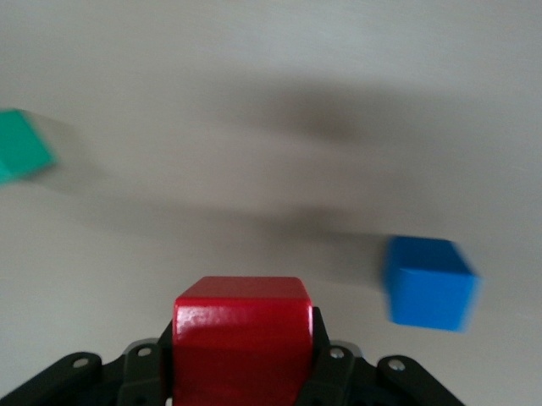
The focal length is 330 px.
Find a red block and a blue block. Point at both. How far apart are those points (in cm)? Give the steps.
Red block: at (243, 329), depth ~ 11.5 cm
Blue block: at (432, 283), depth ~ 22.1 cm
Difference across the image ~ 11.9 cm
Depth difference = 22.1 - 11.5 = 10.6 cm
Total distance = sqrt(difference across the image**2 + depth difference**2) = sqrt(11.9**2 + 10.6**2) = 15.9 cm
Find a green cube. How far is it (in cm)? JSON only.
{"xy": [25, 154], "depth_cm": 26.8}
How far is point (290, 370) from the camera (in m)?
0.115
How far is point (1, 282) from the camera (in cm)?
35.9
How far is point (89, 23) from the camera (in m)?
0.238
